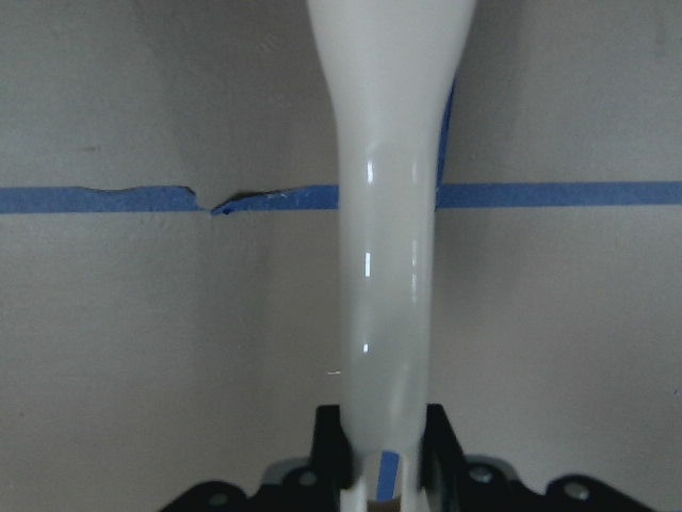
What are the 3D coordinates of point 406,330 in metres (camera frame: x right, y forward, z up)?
(0.016, 0.122, -0.018)

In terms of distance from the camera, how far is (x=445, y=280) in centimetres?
20.3

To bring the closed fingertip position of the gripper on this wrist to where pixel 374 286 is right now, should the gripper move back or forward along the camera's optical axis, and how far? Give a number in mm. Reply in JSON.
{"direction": "back", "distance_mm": 41}

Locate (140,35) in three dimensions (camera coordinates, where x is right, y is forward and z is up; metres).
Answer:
(-0.060, 0.145, 0.065)

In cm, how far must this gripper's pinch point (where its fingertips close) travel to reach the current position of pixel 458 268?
7.5

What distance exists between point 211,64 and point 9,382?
165 millimetres

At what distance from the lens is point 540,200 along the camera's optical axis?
18.7 centimetres

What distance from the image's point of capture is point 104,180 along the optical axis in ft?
0.552

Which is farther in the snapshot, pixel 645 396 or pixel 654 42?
pixel 645 396

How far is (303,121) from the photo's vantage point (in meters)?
0.163

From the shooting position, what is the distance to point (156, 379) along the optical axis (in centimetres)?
21.9

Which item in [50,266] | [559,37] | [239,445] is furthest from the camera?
[239,445]

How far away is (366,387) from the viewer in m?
0.126

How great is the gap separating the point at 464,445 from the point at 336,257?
140 mm

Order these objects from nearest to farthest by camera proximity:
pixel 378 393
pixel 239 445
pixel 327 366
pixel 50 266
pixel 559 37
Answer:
pixel 378 393, pixel 559 37, pixel 50 266, pixel 327 366, pixel 239 445

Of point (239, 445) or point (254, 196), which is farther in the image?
point (239, 445)

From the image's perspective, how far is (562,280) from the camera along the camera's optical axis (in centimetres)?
20.9

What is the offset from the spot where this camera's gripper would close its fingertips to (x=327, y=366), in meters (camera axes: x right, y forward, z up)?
(-0.019, 0.063, 0.009)

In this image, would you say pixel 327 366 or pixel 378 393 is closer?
pixel 378 393

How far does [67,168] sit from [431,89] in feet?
0.407

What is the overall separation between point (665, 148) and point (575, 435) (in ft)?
0.533

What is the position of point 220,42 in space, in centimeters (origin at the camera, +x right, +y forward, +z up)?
(-3.7, 14.8, 6.5)

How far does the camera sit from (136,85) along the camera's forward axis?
15.3 cm

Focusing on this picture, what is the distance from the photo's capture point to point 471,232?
19.2 cm

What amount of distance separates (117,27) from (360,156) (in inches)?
3.44

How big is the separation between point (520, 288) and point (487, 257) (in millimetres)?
24

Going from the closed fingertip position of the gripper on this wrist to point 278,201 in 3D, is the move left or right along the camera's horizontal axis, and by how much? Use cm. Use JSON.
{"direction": "left", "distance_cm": 3.5}
